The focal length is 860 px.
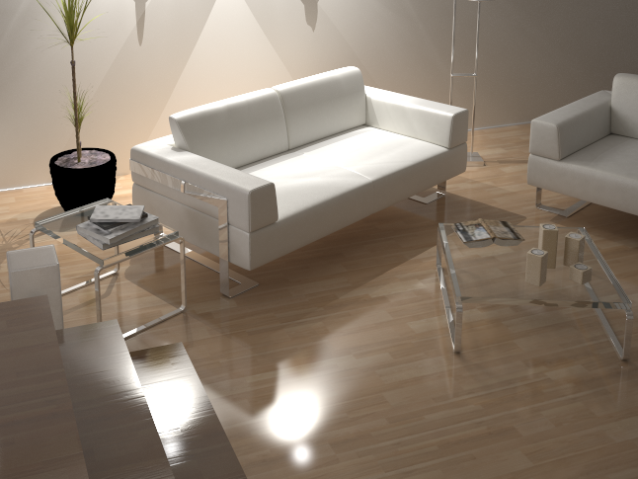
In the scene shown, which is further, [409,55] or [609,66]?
[609,66]

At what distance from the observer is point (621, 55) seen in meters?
6.80

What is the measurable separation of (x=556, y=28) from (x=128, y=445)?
16.1ft

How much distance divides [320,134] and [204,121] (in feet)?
2.84

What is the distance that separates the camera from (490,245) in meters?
4.16

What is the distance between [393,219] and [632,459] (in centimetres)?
207

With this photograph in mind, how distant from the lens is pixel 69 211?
4.05 m

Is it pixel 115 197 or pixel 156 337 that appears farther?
pixel 115 197

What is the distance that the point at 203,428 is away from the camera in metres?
3.08

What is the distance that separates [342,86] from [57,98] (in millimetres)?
1760

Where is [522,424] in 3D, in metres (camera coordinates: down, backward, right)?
(0.65, -3.40, 0.74)

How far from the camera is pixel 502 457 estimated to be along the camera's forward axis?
3234 mm

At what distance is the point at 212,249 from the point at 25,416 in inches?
65.1

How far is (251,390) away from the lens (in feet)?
11.6

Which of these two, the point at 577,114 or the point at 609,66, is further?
the point at 609,66

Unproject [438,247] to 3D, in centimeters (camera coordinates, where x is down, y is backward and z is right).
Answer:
(3, -446, 60)

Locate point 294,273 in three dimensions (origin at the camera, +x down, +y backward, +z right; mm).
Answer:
(160, -4417, -122)

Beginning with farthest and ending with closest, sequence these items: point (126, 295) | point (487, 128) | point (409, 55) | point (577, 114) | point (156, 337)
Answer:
1. point (487, 128)
2. point (409, 55)
3. point (577, 114)
4. point (126, 295)
5. point (156, 337)

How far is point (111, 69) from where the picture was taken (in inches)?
207

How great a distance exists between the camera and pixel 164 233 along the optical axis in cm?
386

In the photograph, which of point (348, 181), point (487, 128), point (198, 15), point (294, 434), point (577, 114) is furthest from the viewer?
point (487, 128)

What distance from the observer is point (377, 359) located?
3755 mm

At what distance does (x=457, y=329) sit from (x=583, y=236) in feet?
2.37
